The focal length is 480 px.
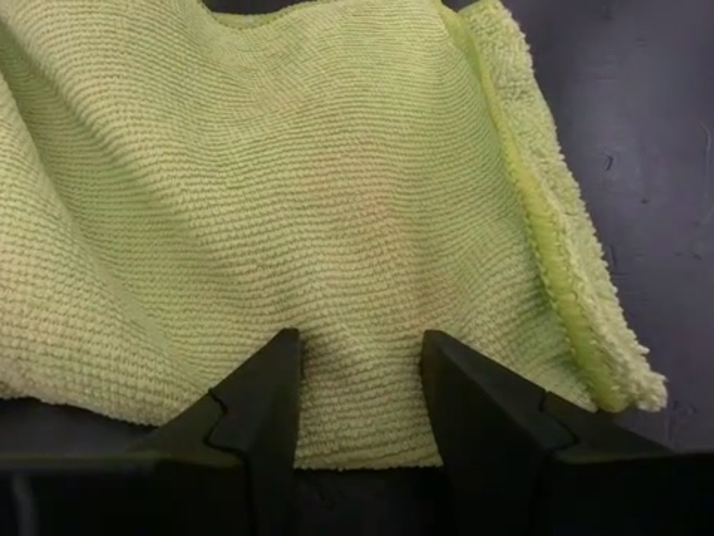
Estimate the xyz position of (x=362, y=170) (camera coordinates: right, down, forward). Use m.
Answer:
(0.001, -0.025, 0.122)

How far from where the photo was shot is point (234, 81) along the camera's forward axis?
0.131 meters

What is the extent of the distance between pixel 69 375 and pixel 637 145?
15.7cm

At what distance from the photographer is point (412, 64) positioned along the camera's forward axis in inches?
5.55

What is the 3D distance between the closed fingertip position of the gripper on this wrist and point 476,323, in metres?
0.026

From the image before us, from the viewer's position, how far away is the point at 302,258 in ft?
0.354

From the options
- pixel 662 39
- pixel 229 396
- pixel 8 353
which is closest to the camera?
pixel 229 396

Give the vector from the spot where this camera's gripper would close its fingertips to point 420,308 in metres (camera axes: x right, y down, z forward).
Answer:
(0.013, -0.011, 0.002)

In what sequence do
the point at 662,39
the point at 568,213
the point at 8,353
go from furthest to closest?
the point at 662,39 → the point at 568,213 → the point at 8,353

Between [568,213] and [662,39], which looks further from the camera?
[662,39]

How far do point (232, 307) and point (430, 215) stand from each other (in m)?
0.054

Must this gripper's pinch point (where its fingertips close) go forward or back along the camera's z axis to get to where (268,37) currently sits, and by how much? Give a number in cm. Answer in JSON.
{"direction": "forward", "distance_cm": 3.0}

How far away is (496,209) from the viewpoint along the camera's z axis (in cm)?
12.6

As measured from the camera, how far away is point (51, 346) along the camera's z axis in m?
0.094

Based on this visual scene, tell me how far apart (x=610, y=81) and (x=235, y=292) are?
5.13 inches

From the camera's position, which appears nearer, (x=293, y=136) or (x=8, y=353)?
(x=8, y=353)

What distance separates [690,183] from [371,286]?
0.312 feet

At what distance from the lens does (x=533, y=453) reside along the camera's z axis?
6.4 centimetres

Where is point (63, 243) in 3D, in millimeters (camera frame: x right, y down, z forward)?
(-66, -6, 103)

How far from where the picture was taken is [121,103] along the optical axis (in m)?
0.115

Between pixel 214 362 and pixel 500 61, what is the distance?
0.374 ft

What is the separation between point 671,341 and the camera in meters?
0.114

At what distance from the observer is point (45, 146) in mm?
122

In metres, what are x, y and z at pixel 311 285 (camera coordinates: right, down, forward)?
(-0.010, 0.004, 0.106)

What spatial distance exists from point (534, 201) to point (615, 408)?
4.9cm

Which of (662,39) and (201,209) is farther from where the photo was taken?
(662,39)

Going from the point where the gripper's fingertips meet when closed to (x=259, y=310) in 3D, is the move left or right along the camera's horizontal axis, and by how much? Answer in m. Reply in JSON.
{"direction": "left", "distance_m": 0.023}
